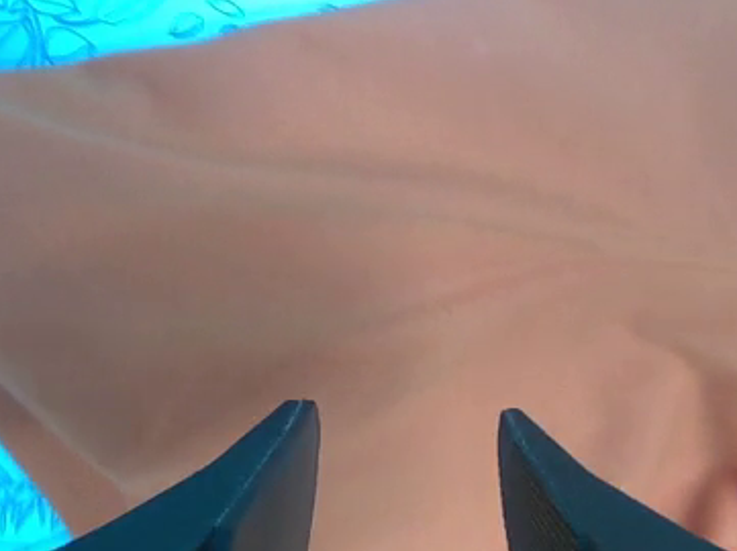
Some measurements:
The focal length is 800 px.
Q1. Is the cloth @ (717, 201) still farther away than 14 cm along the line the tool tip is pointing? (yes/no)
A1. No.

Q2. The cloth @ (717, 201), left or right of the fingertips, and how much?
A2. That's 8.2 cm to the right.

